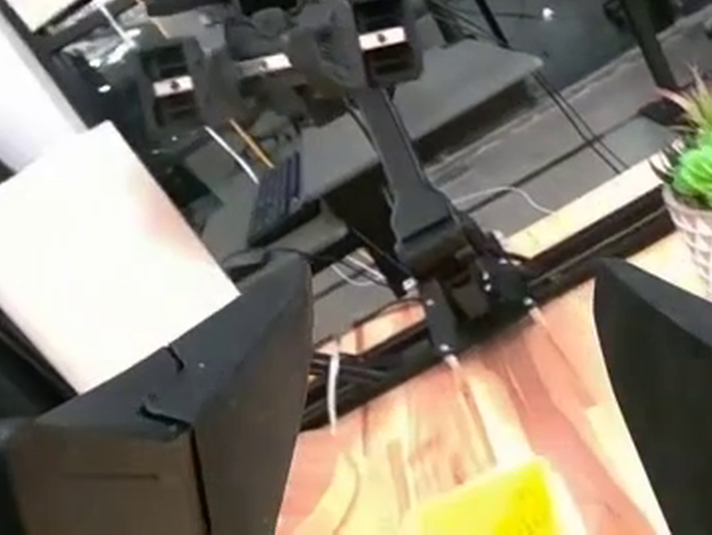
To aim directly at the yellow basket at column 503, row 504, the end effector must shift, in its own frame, down.
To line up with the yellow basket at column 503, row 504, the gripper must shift right.
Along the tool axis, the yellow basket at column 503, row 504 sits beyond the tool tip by 248 mm.
